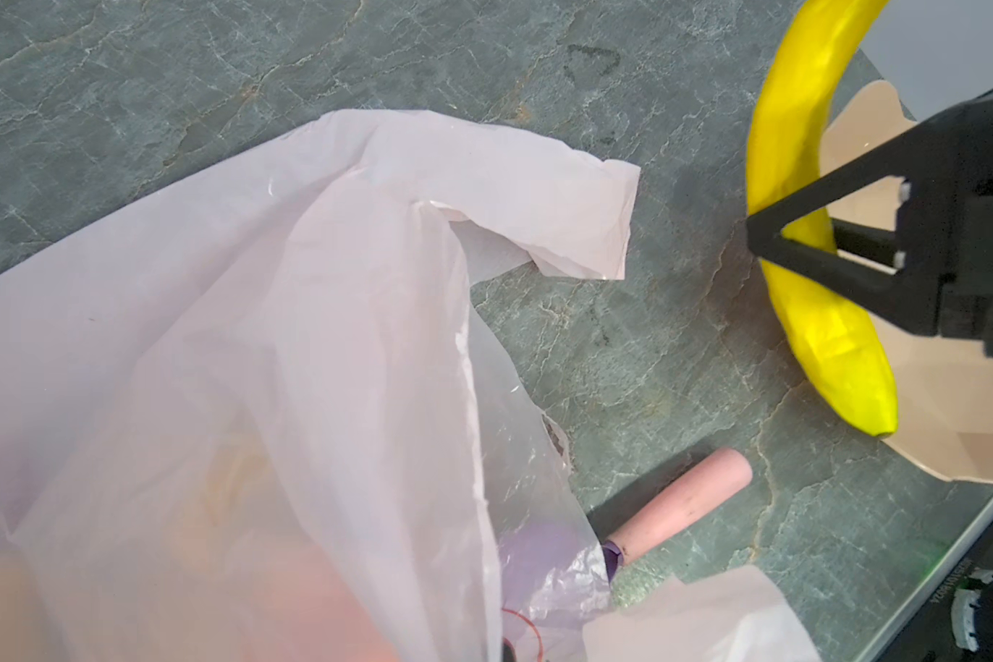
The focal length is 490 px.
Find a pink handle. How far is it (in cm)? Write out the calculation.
Position in the image: (719, 476)
Edge pixels: (619, 547), (745, 458)
Span in the image = sqrt((745 - 619)^2 + (547 - 458)^2) = 154 px
True span ≈ 9.4 cm
Depth = focal length * true span / span in the image = 490 * 9.4 / 154 = 29.9 cm
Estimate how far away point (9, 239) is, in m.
0.269
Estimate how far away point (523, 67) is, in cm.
35.1
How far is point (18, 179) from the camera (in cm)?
27.7
